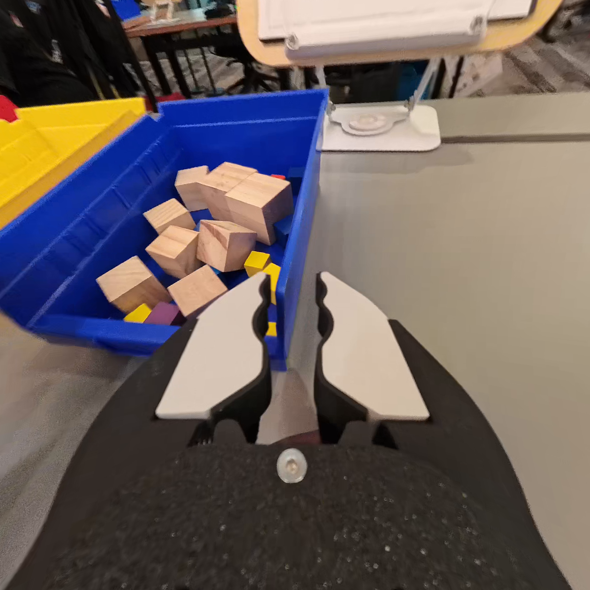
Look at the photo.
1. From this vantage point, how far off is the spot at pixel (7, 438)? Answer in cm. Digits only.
19
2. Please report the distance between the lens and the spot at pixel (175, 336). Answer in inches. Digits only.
3
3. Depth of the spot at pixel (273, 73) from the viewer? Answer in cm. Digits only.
274
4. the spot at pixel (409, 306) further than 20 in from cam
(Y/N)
N.
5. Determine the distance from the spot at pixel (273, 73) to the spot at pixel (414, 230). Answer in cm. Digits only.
344
